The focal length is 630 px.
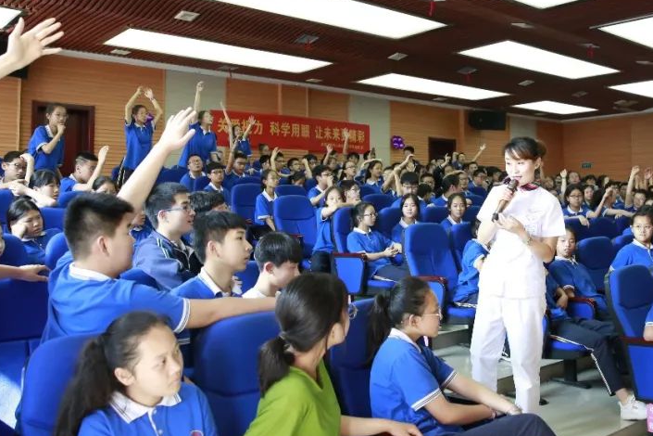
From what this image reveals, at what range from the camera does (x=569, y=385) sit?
170 inches

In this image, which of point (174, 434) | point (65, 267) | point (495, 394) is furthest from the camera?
point (495, 394)

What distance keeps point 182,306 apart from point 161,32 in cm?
783

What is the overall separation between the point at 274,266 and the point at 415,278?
58 cm

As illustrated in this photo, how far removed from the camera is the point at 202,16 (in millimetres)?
8122

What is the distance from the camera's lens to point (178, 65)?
450 inches

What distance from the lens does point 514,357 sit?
120 inches

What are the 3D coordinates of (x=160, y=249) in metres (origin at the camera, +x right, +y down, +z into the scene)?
(-0.76, 0.14, 3.01)

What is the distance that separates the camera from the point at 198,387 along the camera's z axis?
195 cm

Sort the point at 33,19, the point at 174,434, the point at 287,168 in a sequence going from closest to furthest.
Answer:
1. the point at 174,434
2. the point at 33,19
3. the point at 287,168

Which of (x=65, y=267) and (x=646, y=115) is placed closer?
(x=65, y=267)

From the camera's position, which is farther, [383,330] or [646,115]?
[646,115]

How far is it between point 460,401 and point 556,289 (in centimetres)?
224

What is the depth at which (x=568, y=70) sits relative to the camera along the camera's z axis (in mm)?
11214

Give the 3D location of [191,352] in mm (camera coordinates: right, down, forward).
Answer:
(-427, 425, 2110)

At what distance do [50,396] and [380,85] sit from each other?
1189 cm

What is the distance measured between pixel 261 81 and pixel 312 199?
20.1ft

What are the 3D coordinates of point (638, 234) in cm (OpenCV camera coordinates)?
(241, 13, 468)

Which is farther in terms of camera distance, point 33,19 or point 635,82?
point 635,82

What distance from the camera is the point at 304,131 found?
42.3 feet

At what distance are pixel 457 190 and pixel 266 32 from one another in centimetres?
347

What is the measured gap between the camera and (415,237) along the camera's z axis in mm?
5145

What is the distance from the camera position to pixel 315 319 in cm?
191
